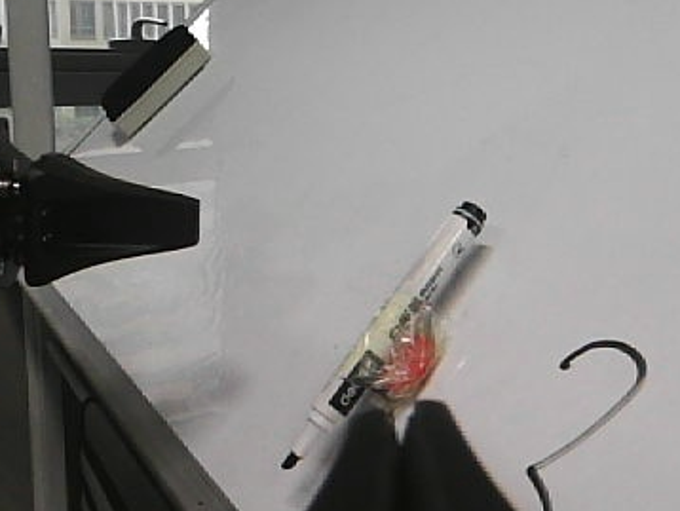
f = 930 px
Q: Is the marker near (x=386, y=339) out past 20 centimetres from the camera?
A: Yes.
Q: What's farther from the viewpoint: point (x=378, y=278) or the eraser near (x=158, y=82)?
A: My answer is the eraser near (x=158, y=82).
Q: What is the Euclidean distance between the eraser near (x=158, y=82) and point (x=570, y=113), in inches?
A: Just about 20.4 inches.
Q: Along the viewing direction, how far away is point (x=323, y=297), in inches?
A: Roughly 19.2 inches from the viewpoint.
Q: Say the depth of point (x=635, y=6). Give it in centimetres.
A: It's 45.7 centimetres away.
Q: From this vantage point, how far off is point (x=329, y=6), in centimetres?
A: 74.5 centimetres.
